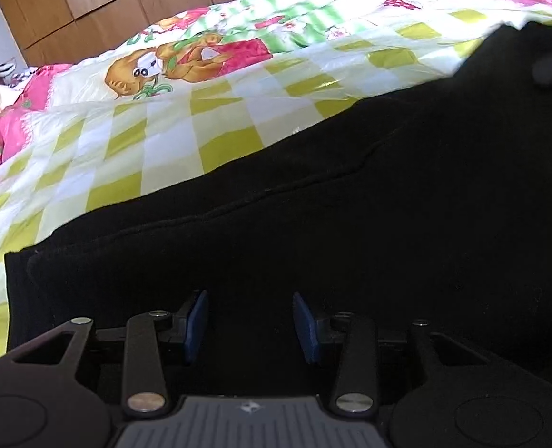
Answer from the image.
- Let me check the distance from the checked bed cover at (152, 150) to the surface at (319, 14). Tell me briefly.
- I'd say 48.7 cm.
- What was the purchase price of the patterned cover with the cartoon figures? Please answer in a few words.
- Cannot be determined from the photo
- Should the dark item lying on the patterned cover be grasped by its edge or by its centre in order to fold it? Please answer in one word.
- Edge
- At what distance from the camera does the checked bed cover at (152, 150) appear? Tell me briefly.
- That's 32.6 cm.
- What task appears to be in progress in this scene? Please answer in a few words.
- Spreading or folding black fabric
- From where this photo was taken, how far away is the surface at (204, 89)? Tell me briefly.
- About 45.4 cm from the camera.
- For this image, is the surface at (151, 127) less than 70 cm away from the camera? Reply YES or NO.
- YES
